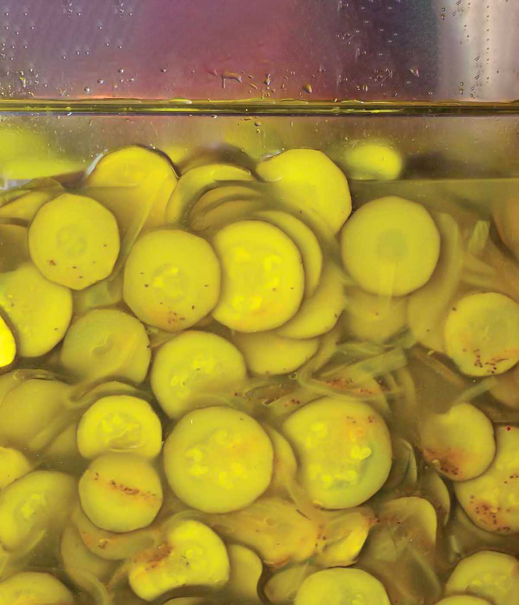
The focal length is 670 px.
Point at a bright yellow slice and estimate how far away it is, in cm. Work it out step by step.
Location: (339, 451)
Endpoints: (317, 399), (362, 502)
Size in the image = sqrt((362 - 317)**2 + (502 - 399)**2) = 112 px
Physical size ~ 4.2 cm
Depth = focal length * physical size / size in the image = 670 * 4.2 / 112 = 25.1 cm
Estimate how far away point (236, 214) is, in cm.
24.9
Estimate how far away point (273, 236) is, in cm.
24.7
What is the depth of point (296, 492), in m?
0.251
